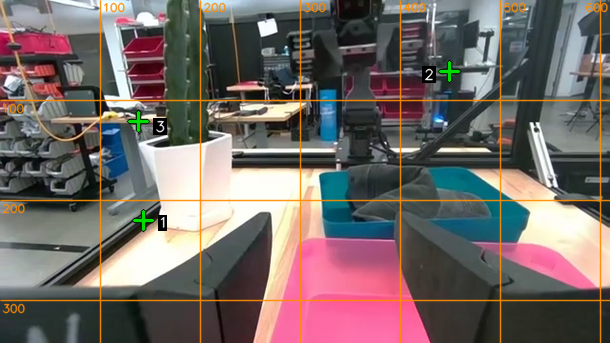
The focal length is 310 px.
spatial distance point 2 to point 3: 3.09 m.
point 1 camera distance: 0.52 m.
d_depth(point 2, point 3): 1.06 m.
